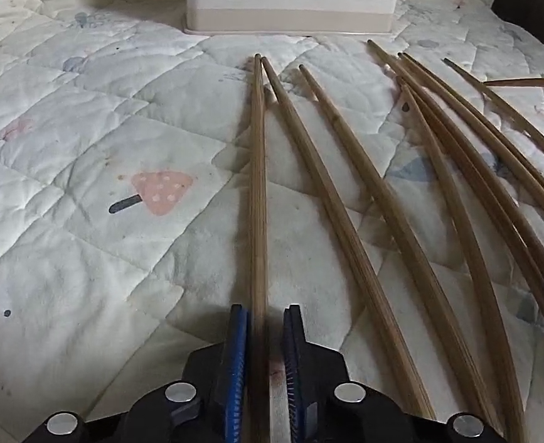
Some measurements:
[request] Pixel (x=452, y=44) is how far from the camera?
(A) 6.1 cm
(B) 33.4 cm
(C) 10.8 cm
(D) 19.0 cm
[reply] (B) 33.4 cm
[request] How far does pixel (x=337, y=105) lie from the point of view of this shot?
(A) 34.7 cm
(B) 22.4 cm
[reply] (B) 22.4 cm
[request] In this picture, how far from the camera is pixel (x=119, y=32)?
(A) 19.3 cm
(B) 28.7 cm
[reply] (B) 28.7 cm
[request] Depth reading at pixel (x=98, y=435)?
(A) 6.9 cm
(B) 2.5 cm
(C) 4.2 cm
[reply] (A) 6.9 cm
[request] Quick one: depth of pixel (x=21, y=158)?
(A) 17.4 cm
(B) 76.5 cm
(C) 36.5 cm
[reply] (A) 17.4 cm
